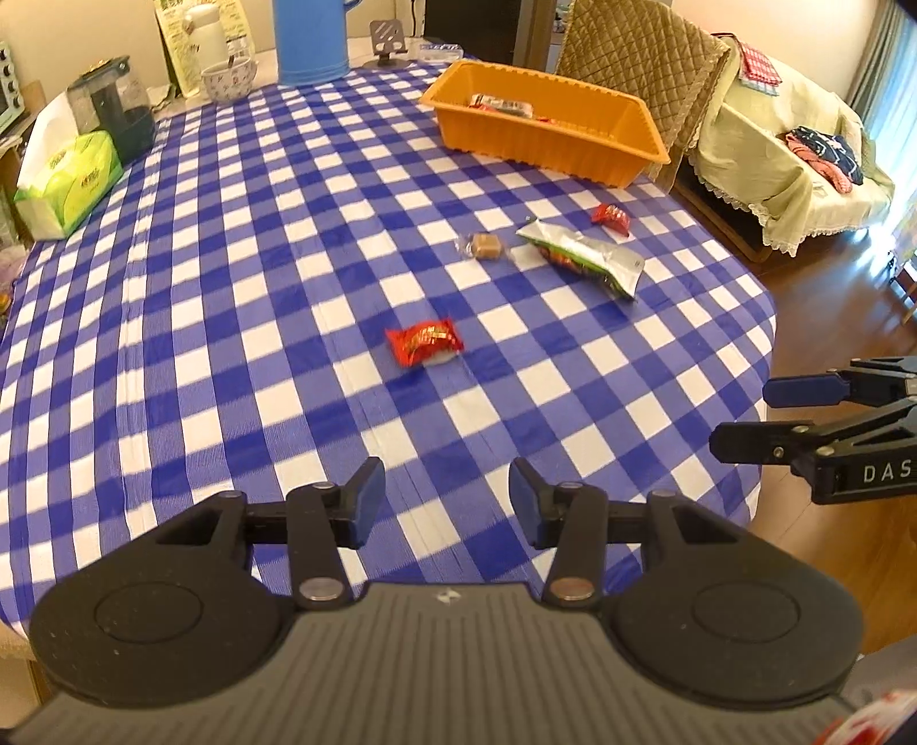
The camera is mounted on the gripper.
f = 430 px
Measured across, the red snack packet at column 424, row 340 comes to 0.023 metres.
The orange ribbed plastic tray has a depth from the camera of 0.391 metres.
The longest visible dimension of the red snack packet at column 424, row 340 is 0.043 metres.
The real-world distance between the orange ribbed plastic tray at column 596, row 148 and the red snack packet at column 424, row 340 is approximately 0.297 metres.
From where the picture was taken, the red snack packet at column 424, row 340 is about 0.271 metres away.
